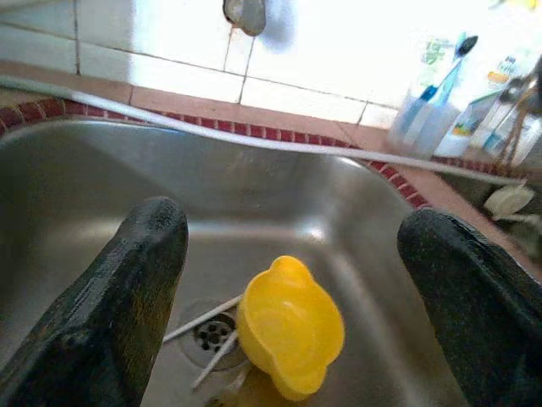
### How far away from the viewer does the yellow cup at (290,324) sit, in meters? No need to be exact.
Somewhere near 0.33 meters.

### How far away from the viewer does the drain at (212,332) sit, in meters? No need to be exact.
Somewhere near 0.35 meters.

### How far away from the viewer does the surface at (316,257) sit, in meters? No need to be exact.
Somewhere near 0.46 meters.

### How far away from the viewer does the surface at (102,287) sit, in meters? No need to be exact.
Somewhere near 0.06 meters.

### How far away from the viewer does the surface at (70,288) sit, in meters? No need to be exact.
Somewhere near 0.06 meters.

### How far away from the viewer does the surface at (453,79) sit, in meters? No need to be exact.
Somewhere near 0.40 meters.

